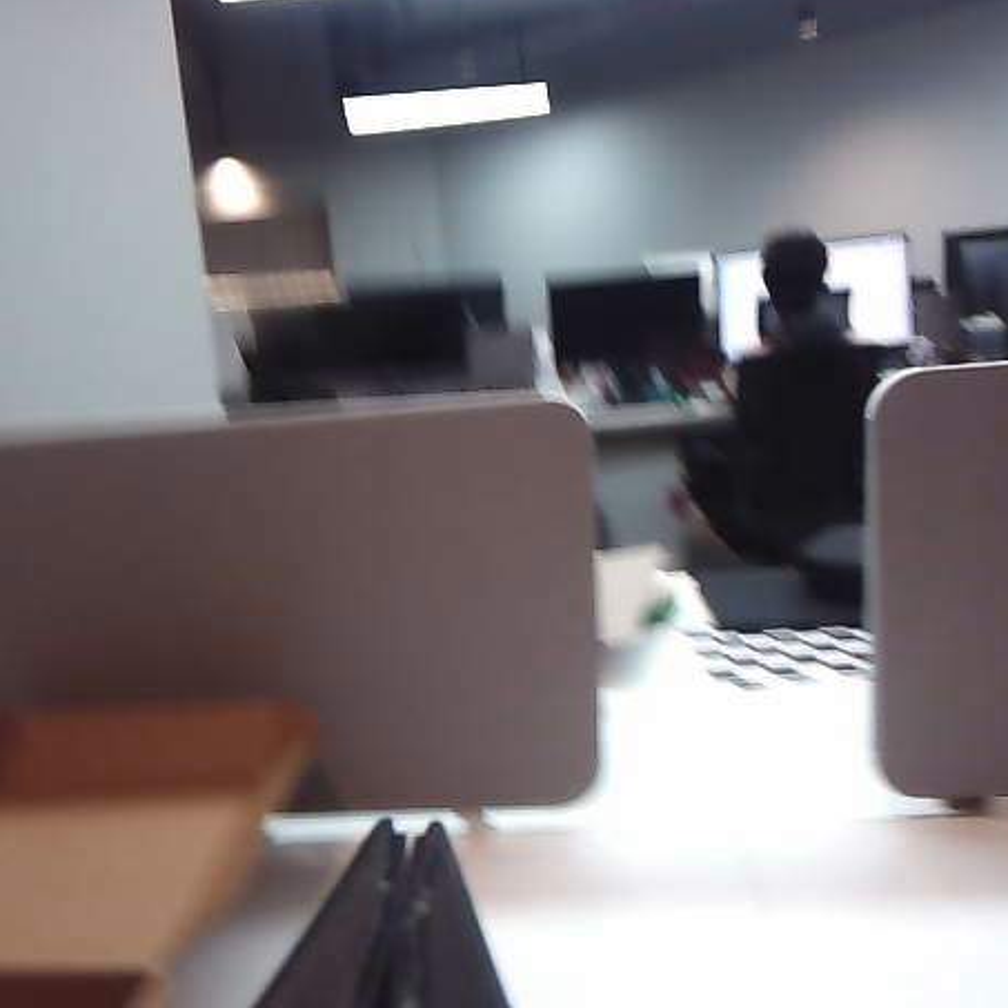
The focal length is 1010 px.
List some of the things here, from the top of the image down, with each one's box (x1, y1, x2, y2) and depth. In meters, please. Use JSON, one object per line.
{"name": "ceiling light", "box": [343, 82, 550, 136], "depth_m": 5.042}
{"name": "ceiling light", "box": [200, 156, 269, 223], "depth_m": 4.858}
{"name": "black computer monitor", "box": [547, 276, 708, 365], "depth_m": 4.359}
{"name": "black computer monitor", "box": [254, 296, 467, 374], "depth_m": 4.158}
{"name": "black office chair", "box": [683, 345, 892, 563], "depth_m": 3.121}

